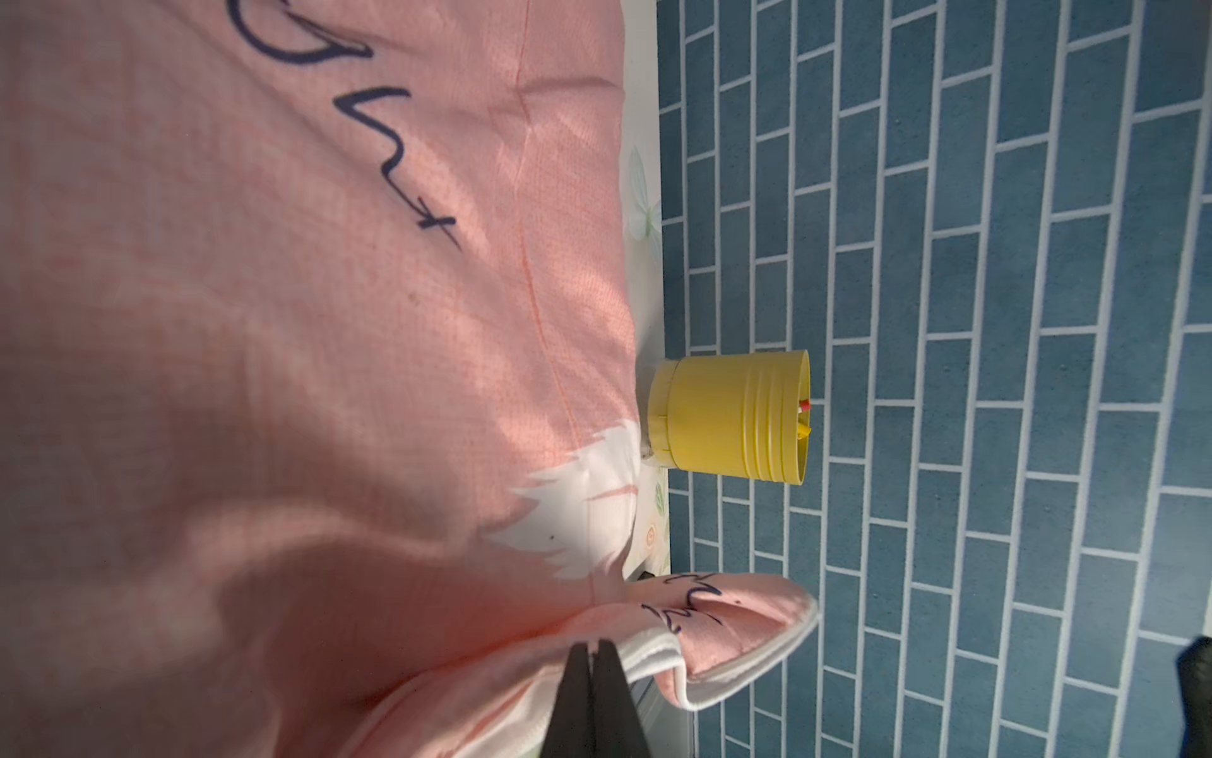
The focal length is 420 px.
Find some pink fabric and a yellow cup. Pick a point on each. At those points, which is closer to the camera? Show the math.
Pink fabric: pixel (178, 138), depth: about 5.9 cm
Yellow cup: pixel (721, 401), depth: about 37.5 cm
Comparison: 5.9 < 37.5
Closer: pink fabric
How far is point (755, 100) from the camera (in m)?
0.464
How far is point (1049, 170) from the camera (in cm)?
36.2
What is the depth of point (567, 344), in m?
0.158
